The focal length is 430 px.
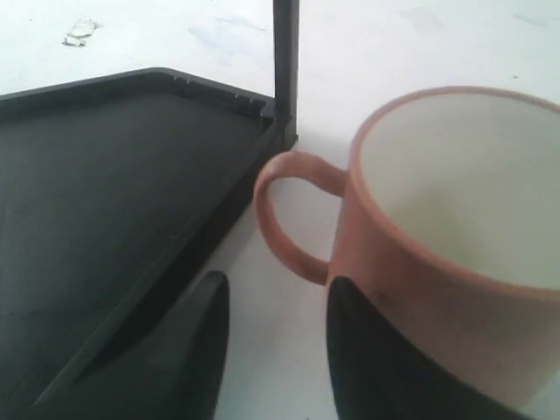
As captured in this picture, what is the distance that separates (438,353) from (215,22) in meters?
0.367

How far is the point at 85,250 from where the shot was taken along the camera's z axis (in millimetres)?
198

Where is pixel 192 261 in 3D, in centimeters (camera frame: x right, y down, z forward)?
(-3.8, 3.0, 19.3)

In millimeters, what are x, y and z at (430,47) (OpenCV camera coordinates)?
(125, -119, 357)

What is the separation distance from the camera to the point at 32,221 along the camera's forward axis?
211mm

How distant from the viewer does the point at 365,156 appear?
0.131m

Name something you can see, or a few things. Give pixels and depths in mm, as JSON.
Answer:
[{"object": "post", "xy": [285, 61], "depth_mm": 225}]

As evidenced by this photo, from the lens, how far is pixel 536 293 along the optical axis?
0.090 meters

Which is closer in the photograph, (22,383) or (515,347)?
(515,347)

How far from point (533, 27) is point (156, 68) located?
12.65 inches

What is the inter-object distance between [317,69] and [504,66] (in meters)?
0.142

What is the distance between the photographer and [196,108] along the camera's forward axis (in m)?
0.277

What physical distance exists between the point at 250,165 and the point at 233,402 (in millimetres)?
110

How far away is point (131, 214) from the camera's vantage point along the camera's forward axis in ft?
0.701

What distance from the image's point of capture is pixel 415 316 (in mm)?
110

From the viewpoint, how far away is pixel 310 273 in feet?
0.571

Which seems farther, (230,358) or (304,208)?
(304,208)

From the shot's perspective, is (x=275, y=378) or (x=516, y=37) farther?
(x=516, y=37)
